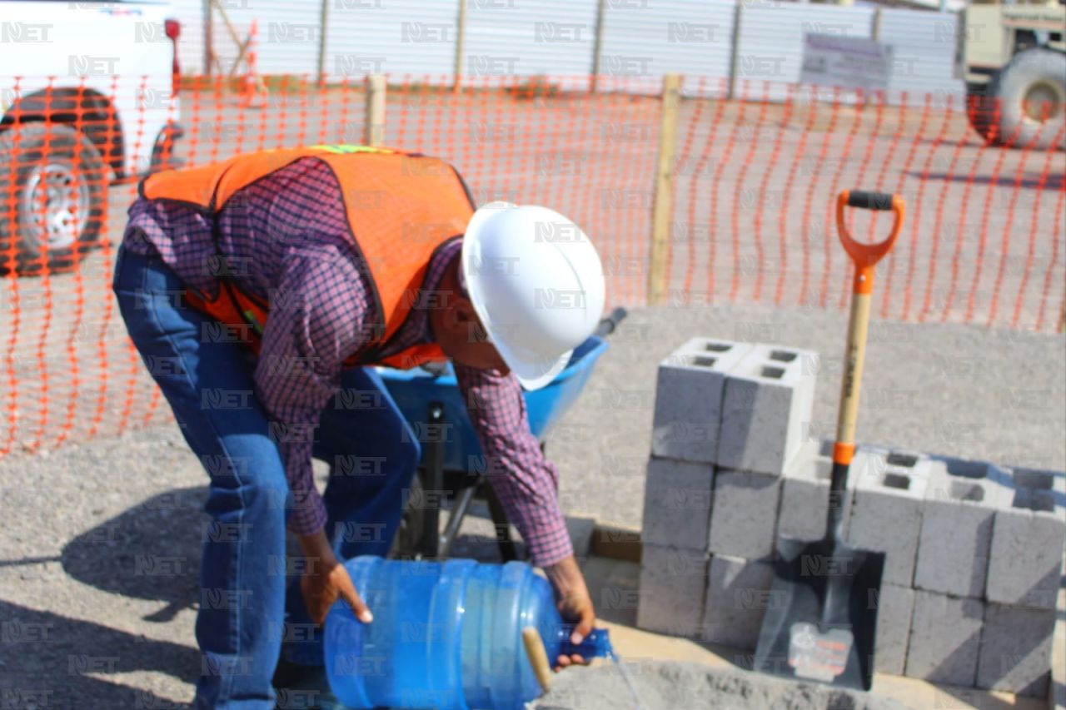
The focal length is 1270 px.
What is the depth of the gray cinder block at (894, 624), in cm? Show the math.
Edge pixels: (898, 585), (887, 674)
True span ≈ 30.2 cm
Span in pixels = √((898 − 887)² + (674 − 585)²) = 90 px
Depth = focal length × true span ÷ span in pixels = 1270 × 30.2 ÷ 90 = 426.2 cm
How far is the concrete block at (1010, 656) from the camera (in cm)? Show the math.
Edge pixels: (1021, 606), (1010, 693)
True span ≈ 29.1 cm
Span in pixels = √((1021 − 1010)² + (693 − 606)²) = 88 px
Depth = focal length × true span ÷ span in pixels = 1270 × 29.1 ÷ 88 = 420.0 cm
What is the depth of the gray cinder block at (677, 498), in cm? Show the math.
Edge pixels: (682, 461), (673, 548)
True span ≈ 30.7 cm
Span in pixels = √((682 − 673)² + (548 − 461)²) = 87 px
Depth = focal length × true span ÷ span in pixels = 1270 × 30.7 ÷ 87 = 448.1 cm
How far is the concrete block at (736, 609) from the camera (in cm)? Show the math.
Edge pixels: (742, 558), (728, 647)
True span ≈ 31.7 cm
Span in pixels = √((742 − 728)² + (647 − 558)²) = 90 px
Depth = focal length × true span ÷ span in pixels = 1270 × 31.7 ÷ 90 = 447.3 cm
